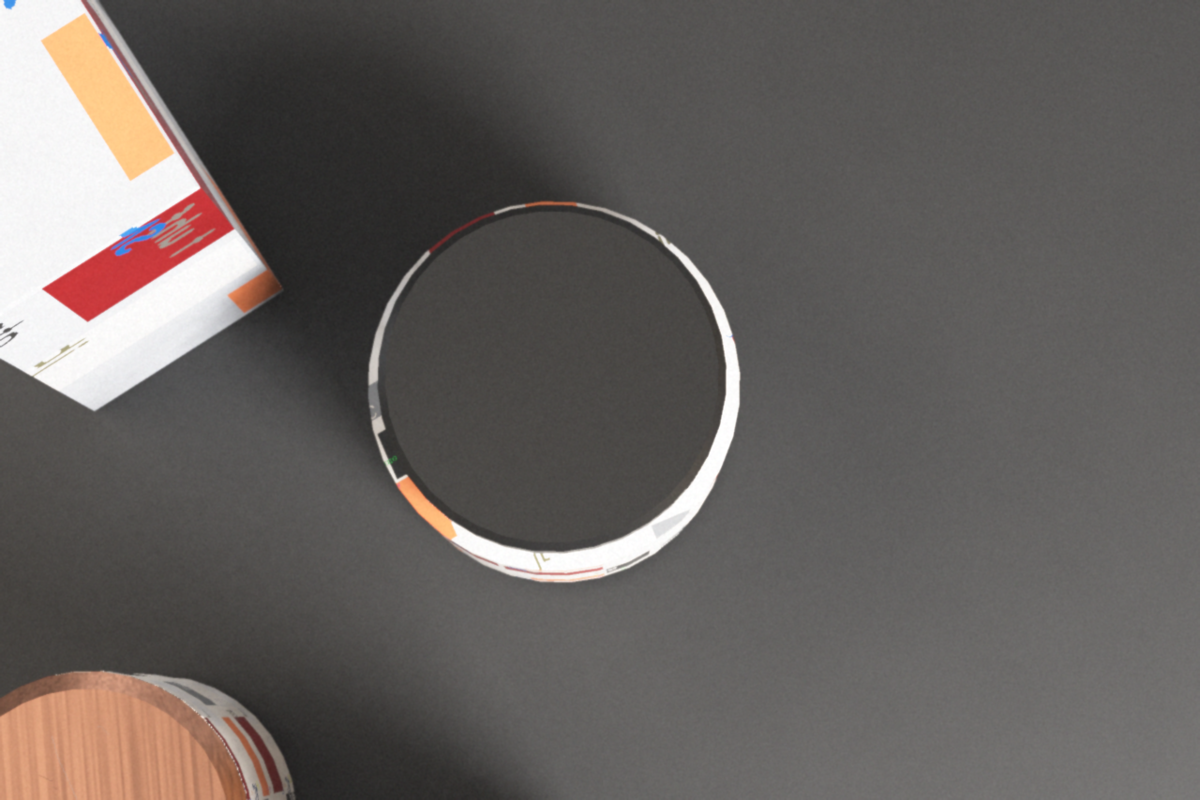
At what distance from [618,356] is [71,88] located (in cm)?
14.4

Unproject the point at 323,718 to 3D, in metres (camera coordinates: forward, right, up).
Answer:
(0.813, -0.072, -0.083)

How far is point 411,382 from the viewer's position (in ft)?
2.383

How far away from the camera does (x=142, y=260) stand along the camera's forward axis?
0.691 metres

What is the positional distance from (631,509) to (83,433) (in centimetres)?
17.4

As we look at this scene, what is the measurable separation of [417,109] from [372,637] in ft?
0.462

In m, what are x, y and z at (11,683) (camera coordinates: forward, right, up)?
(0.814, -0.154, -0.074)

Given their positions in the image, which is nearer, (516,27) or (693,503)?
(693,503)

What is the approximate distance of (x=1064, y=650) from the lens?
814 mm

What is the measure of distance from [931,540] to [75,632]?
0.740 feet

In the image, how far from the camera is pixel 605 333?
2.386 ft

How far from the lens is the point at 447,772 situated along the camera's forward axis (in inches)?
31.95

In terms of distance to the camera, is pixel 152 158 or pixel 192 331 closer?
pixel 152 158

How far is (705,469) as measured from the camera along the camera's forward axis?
2.432 ft

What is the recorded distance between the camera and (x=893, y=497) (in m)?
0.818

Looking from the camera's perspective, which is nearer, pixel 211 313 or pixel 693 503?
pixel 693 503

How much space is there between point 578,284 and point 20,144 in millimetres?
139

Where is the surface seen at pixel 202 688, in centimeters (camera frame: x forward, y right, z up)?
(78.0, -10.0, -7.2)

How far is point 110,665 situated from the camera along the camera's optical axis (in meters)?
0.815

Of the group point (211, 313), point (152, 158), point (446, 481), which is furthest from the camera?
point (211, 313)

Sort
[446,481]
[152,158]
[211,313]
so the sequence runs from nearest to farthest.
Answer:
[152,158], [446,481], [211,313]

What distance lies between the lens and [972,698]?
0.812 metres
